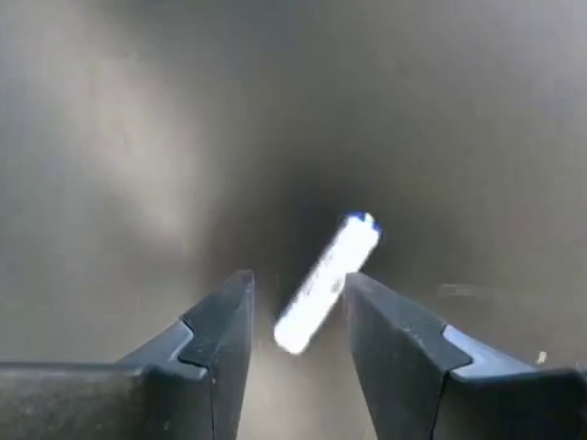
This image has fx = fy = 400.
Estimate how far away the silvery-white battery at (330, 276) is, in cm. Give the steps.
Real size ≈ 4.6 cm
Opposite edges: (283, 348), (370, 217)
Size in the image = √((370 - 283)² + (348 - 217)²) = 157 px
Distance = focal length · real size / size in the image = 400 · 4.6 / 157 = 11.7 cm
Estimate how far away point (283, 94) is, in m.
0.108
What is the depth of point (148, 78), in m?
0.109
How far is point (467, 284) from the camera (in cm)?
11.2
